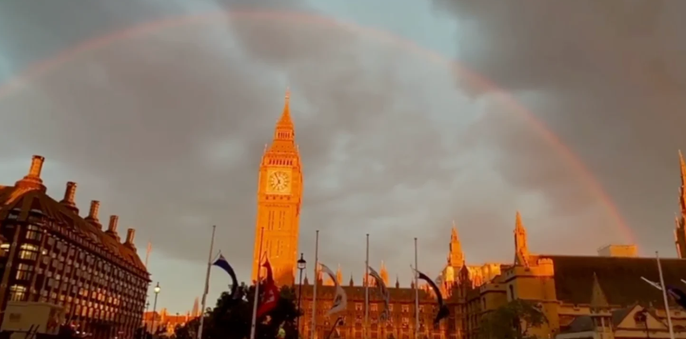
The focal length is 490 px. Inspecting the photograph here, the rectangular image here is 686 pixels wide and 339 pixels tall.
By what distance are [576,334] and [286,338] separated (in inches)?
1633

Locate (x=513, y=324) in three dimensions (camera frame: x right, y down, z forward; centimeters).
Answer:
(2483, 2269, 7133)

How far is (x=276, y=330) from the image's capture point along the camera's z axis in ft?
185

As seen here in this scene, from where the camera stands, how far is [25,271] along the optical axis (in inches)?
2974

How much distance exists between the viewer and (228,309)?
50.9 m

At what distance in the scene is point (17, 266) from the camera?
74830 millimetres

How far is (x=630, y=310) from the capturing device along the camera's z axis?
68228 mm

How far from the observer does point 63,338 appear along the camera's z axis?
18.3 meters

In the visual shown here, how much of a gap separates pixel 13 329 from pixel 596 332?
219ft

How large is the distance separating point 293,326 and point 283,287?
15.1 meters

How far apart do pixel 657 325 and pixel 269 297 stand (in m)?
60.3

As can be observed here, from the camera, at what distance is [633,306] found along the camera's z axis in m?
68.2

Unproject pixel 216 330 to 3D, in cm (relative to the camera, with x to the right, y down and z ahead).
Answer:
(-1436, 1826, 5496)

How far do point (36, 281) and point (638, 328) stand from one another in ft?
295

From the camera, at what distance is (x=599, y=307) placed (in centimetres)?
7105

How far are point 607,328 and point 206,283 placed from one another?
185 ft

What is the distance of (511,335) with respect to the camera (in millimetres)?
68746

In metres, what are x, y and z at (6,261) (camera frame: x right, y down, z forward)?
(-51.96, 14.14, 74.06)
